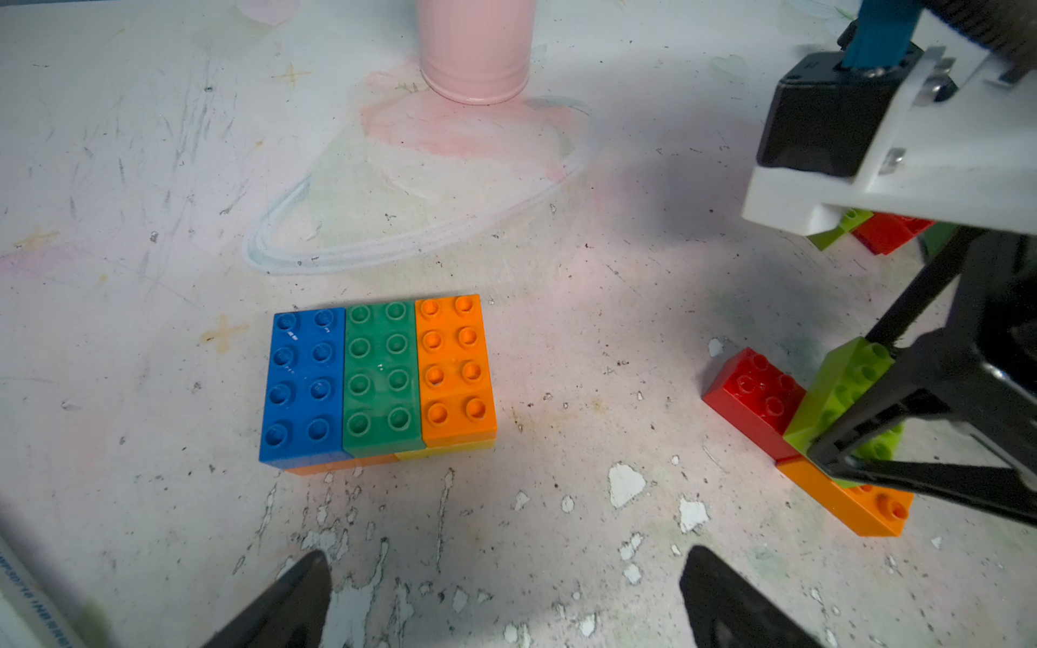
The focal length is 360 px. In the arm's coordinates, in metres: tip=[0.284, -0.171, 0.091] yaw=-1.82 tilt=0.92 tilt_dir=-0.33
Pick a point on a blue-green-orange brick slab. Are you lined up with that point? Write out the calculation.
Blue-green-orange brick slab: at (379, 382)
Spot straight below the gripper: (489, 543)
Error right in the picture ≈ -0.051 m
Error up in the picture ≈ 0.059 m
Picture right, in the arm's axes = (cos(yaw), sin(yaw)) = (cos(-1.82), sin(-1.82)) = (-0.247, -0.969)
Picture up, in the arm's axes = (-sin(yaw), cos(yaw)) = (0.969, -0.247)
Move = error right × picture right + error up × picture up = -0.051 × (-0.247, -0.969) + 0.059 × (0.969, -0.247) = (0.070, 0.035) m
New position = tip + move = (0.284, -0.171) + (0.070, 0.035) = (0.354, -0.136) m
Length of the move = √(0.070² + 0.035²) = 0.078 m
Lined up (within 0.02 m)? 0.078 ≥ 0.02, so no
